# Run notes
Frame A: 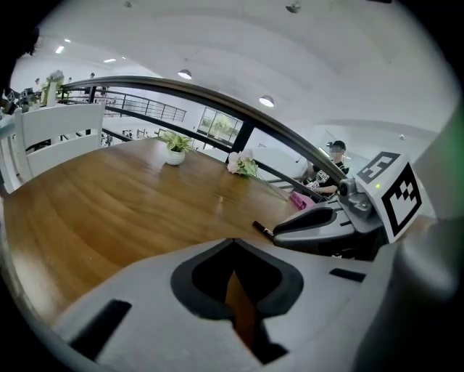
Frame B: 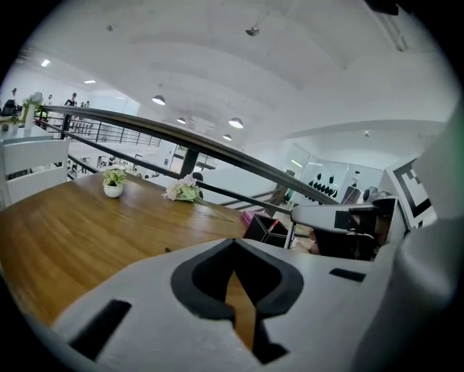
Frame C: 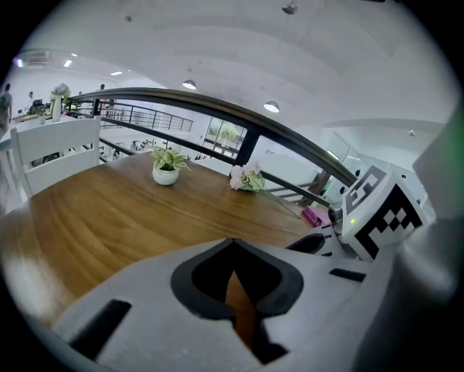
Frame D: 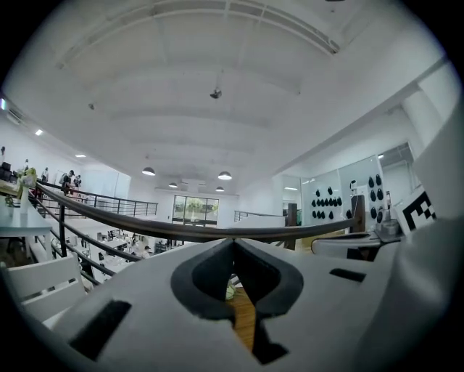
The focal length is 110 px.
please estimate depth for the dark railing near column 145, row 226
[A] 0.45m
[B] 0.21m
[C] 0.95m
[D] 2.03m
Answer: [A]
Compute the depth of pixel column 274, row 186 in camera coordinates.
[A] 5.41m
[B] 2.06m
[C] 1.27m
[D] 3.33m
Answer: [D]
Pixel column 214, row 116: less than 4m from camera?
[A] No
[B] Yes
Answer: [B]
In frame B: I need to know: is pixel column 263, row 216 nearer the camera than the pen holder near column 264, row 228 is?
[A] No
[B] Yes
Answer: [A]
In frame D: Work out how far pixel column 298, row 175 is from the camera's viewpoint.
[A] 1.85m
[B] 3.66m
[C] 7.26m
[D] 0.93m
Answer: [B]
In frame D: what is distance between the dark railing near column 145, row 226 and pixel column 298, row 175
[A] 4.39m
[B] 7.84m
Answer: [A]
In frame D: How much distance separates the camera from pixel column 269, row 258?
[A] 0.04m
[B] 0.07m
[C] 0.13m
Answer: [B]
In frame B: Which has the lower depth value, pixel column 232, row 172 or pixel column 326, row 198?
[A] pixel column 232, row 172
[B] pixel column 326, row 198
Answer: [B]
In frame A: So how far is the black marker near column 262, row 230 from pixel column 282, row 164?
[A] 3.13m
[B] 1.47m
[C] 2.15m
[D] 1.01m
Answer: [C]
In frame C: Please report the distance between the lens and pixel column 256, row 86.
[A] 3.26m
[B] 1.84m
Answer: [A]
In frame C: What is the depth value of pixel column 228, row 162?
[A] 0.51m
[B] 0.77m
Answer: [A]
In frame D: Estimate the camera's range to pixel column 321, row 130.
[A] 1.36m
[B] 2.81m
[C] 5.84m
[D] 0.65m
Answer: [A]
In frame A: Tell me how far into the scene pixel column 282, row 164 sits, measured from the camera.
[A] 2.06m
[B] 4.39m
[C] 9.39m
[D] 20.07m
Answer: [A]
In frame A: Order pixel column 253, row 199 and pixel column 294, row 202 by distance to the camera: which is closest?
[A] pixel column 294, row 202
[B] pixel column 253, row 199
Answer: [B]
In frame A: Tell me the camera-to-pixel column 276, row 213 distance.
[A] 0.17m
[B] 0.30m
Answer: [B]
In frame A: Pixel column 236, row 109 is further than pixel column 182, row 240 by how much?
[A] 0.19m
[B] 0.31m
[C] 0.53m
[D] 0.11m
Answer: [B]
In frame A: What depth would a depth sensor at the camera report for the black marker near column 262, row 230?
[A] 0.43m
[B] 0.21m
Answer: [B]
